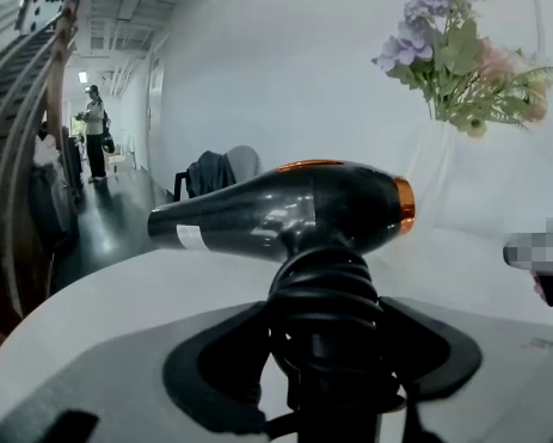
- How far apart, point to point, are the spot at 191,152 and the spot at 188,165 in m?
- around 0.176m
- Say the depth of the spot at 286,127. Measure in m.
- around 0.760m
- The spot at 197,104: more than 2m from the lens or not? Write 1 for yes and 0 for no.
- 0
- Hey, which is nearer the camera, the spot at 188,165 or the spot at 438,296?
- the spot at 438,296
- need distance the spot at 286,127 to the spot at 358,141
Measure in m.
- around 0.351m
